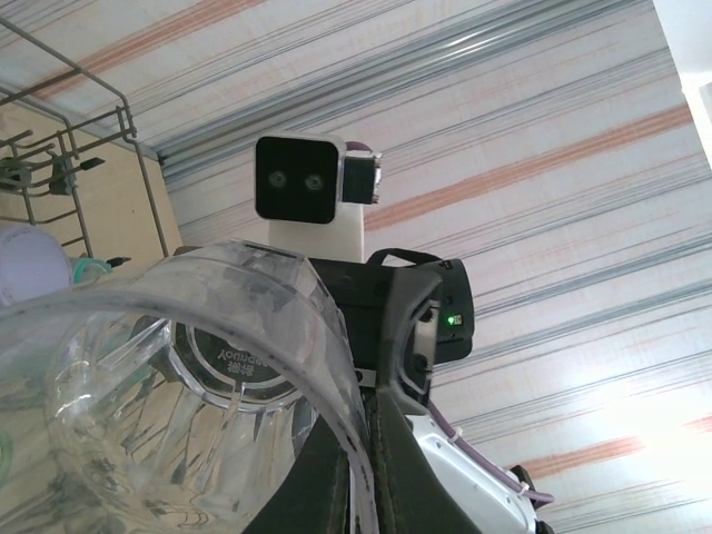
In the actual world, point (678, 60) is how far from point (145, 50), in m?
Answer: Close to 0.873 meters.
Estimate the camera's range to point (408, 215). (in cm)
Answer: It's about 81.9 centimeters away.
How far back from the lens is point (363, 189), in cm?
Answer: The camera is 21.9 centimeters from point (363, 189).
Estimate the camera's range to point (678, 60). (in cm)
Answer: That's 75.7 centimeters.
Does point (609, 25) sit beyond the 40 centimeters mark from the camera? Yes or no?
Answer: Yes.
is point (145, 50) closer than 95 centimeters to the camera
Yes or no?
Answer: Yes.
